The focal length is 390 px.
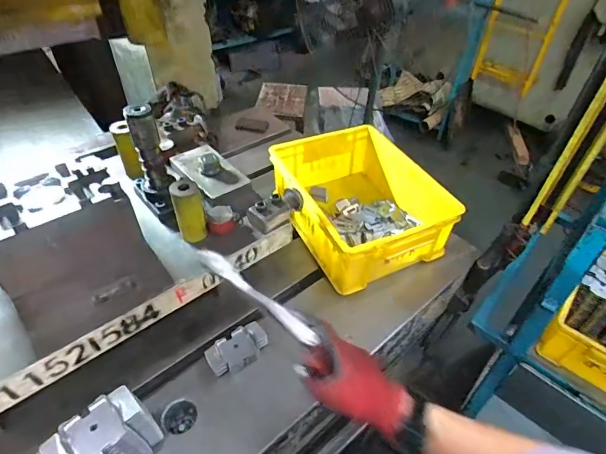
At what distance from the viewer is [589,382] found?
0.87m

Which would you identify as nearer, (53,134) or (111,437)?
(111,437)

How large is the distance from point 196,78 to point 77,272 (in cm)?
67.8

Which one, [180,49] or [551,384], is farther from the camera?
[180,49]

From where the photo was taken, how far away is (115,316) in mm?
541

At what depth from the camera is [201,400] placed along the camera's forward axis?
584 millimetres

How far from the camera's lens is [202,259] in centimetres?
48.5

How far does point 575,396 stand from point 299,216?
74.1cm

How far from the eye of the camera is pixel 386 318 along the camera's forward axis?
0.83 metres

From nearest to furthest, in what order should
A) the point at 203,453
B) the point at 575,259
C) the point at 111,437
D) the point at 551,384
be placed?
the point at 111,437
the point at 203,453
the point at 575,259
the point at 551,384

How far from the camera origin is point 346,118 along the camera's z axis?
2362 mm

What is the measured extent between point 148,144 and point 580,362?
3.321ft

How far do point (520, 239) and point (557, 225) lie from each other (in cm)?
60.8

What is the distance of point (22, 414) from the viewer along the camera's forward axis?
1.860ft

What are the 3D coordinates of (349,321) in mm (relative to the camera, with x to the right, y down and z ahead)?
(97, 197, 815)

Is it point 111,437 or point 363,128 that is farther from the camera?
point 363,128

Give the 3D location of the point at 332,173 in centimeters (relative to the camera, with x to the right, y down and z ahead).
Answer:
(7.5, -13.5, 97.8)

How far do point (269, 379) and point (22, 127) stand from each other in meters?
1.11

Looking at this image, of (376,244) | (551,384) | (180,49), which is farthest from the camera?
(180,49)

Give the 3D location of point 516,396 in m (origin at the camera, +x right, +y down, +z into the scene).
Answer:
(0.564, 0.449, 1.006)

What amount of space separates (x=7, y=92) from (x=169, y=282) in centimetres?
98.8

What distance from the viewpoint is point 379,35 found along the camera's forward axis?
1622 millimetres

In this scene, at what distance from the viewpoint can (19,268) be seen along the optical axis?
1.717ft
